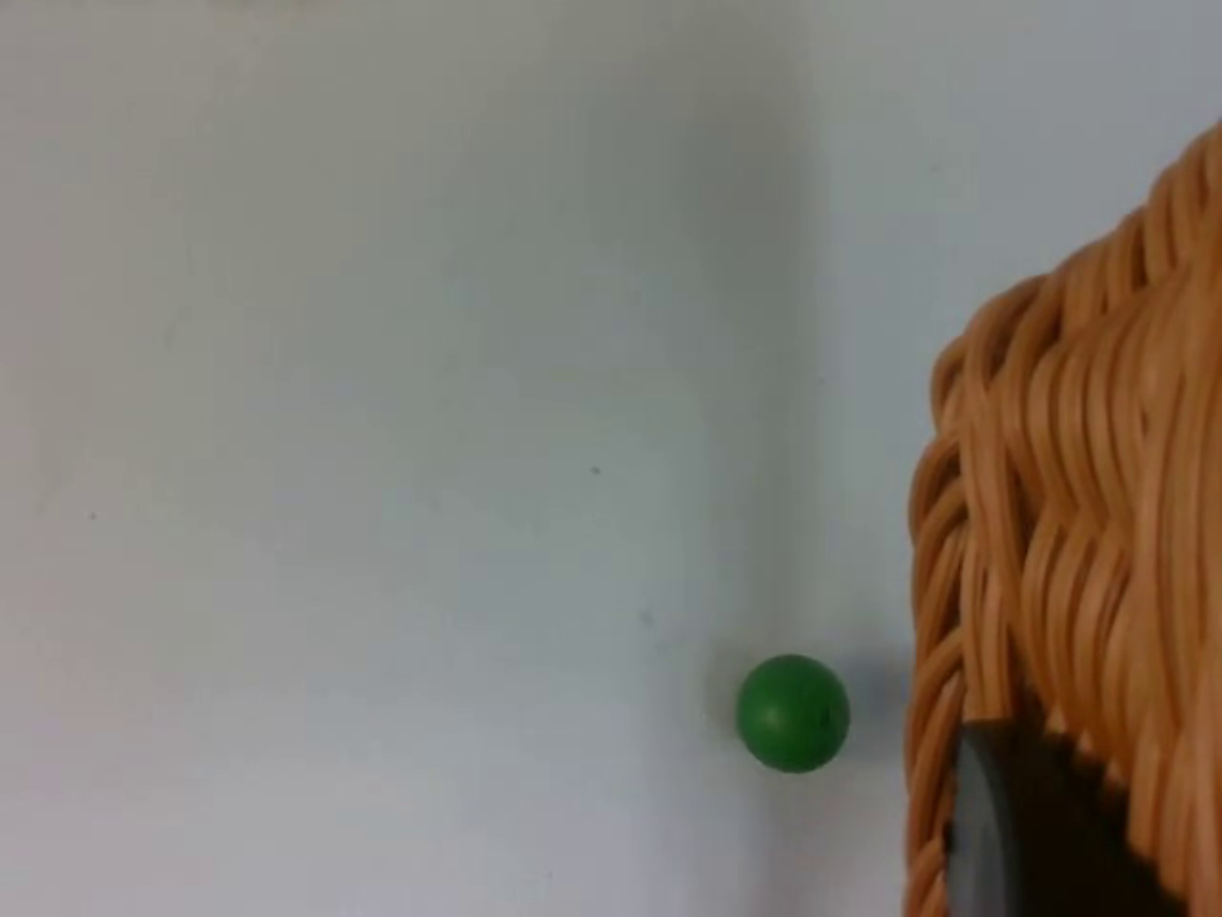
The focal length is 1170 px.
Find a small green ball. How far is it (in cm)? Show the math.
Location: (791, 702)
Endpoints: (793, 656), (793, 772)
Size in the image = 772 - 656 = 116 px
Actual size ≈ 4.4 cm
Distance from the camera = focal length * actual size / size in the image = 1170 * 4.4 / 116 = 44.4 cm
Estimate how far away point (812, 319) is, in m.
0.50
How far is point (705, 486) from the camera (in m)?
0.47
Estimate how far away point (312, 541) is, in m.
0.40
